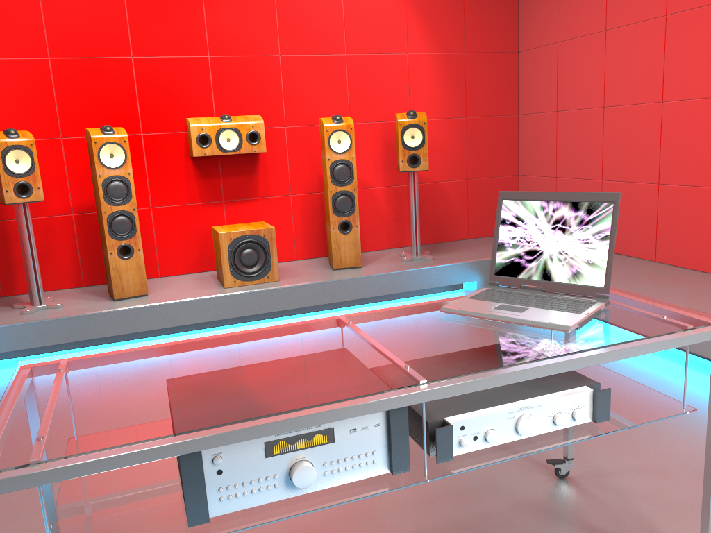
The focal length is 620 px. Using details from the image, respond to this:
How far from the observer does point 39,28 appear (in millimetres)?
3861

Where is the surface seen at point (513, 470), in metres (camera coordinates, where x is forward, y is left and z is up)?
(2.11, -0.54, -0.70)

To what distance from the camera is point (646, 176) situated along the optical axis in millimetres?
3961

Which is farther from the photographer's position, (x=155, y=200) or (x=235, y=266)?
(x=155, y=200)

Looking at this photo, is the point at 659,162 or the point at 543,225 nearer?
the point at 543,225

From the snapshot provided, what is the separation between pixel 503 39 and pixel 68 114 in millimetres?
3326

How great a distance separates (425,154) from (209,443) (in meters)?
3.51

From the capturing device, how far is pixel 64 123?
4002mm

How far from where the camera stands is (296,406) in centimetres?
109

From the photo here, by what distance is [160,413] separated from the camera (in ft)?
3.59

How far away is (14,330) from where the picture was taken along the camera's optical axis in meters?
3.39

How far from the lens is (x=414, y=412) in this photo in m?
1.32

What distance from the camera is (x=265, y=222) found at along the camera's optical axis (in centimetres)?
457

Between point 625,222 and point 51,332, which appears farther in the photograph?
point 625,222

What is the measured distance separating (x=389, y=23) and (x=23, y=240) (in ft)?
9.66

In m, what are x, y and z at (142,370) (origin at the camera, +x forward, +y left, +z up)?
(1.32, 0.45, -0.22)

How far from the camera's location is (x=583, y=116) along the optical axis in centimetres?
443

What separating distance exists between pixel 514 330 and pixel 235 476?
0.71 m

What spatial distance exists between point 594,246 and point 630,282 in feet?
6.99

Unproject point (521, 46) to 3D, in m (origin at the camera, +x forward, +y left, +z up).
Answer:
(5.01, -1.35, 1.79)

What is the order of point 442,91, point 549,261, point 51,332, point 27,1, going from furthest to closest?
point 442,91, point 27,1, point 51,332, point 549,261

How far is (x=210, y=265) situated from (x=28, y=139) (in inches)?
57.5

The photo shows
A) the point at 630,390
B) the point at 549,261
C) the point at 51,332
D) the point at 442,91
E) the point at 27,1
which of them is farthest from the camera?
the point at 442,91
